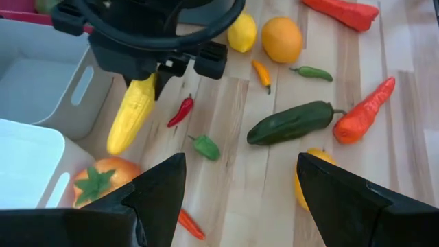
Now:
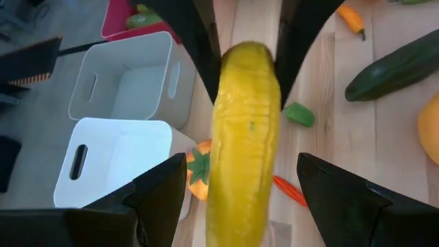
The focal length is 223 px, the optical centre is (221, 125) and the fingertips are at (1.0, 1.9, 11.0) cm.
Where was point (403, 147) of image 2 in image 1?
[282, 189]
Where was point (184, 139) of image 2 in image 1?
[79, 153]
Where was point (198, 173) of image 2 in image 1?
[89, 194]
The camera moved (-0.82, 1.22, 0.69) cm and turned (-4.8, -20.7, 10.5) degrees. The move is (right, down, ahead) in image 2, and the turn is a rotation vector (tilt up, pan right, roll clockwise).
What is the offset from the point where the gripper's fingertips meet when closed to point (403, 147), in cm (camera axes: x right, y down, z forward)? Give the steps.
Same point in image 1: (282, 189)
Lens distortion: small, but the parallax is too slight for a reliable depth
Depth ~ 24.2 cm
Right of the camera ~ 20.0 cm
Down from the camera ~ 2.3 cm
Offset = (right, down, depth) - fingertips = (20.0, 2.3, 24.2) - (1.0, 1.9, 11.0) = (19.0, 0.4, 13.2) cm
Between the fingers? no
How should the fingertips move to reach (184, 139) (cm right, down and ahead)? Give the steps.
Same point in image 1: (79, 153)
Lens distortion: small
Corrected for the turn = (79, 153) rotated by (4.8, 20.7, -10.5) degrees = (179, 147)
Parallax in y = 147 - 139 = 8 px, too small to triangulate
Depth ~ 30.5 cm
Right of the camera = (x - centre x) * depth / focal length = (184 - 221) * 30.5 / 223 = -5.1 cm
Down from the camera = (y - centre y) * depth / focal length = (139 - 125) * 30.5 / 223 = 1.9 cm
Offset = (right, down, depth) - fingertips = (-5.1, 1.9, 30.5) - (1.0, 1.9, 11.0) = (-6.1, 0.0, 19.5) cm
Between the fingers? no
